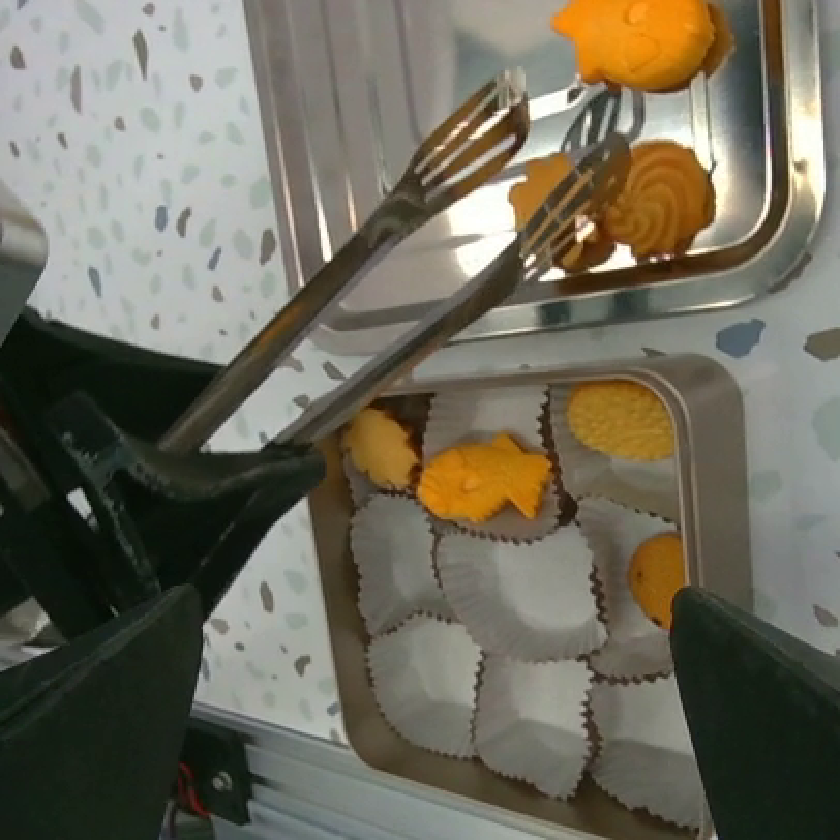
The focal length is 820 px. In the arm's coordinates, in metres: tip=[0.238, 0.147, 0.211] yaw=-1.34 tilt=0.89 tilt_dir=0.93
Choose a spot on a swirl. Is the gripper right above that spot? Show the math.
Swirl: pixel (663, 205)
Going straight down, the gripper lands at: (774, 456)
Error right in the image: about -0.042 m
Error up in the image: about 0.089 m
Image right, in the arm's axes = (cos(yaw), sin(yaw)) = (cos(-1.34), sin(-1.34)) = (0.229, -0.973)
Image up, in the arm's axes = (-sin(yaw), cos(yaw)) = (0.973, 0.229)
Move = error right * image right + error up * image up = -0.042 * (0.229, -0.973) + 0.089 * (0.973, 0.229) = (0.077, 0.061) m
Target = tip + move = (0.238, 0.147) + (0.077, 0.061) = (0.315, 0.208) m
Distance to move = sqrt(0.077^2 + 0.061^2) = 0.098 m
Lined up (within 0.02 m)? 0.098 >= 0.02, so no
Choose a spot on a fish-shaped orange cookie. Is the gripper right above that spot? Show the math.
Fish-shaped orange cookie: pixel (470, 481)
Going straight down, the gripper lands at: (774, 456)
Error right in the image: about -0.120 m
Error up in the image: about -0.020 m
Image right, in the arm's axes = (cos(yaw), sin(yaw)) = (cos(-1.34), sin(-1.34)) = (0.229, -0.973)
Image up, in the arm's axes = (-sin(yaw), cos(yaw)) = (0.973, 0.229)
Move = error right * image right + error up * image up = -0.120 * (0.229, -0.973) + (-0.020) * (0.973, 0.229) = (-0.047, 0.112) m
Target = tip + move = (0.238, 0.147) + (-0.047, 0.112) = (0.191, 0.259) m
Distance to move = sqrt((-0.047)^2 + 0.112^2) = 0.121 m
Lined up (within 0.02 m)? 0.121 >= 0.02, so no
